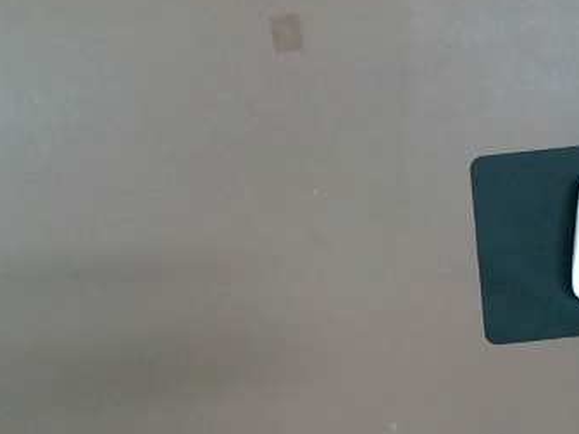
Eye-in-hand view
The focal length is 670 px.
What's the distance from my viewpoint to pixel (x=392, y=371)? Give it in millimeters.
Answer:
Approximately 578 millimeters
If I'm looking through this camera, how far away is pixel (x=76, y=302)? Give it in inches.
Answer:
Approximately 23.4 inches
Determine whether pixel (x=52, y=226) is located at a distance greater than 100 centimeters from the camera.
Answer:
Nope
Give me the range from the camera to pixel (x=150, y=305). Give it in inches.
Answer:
Approximately 23.2 inches
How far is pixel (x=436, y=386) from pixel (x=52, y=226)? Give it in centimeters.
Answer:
Approximately 36.0 centimeters
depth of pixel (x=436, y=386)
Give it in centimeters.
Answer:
Approximately 57.7 centimeters
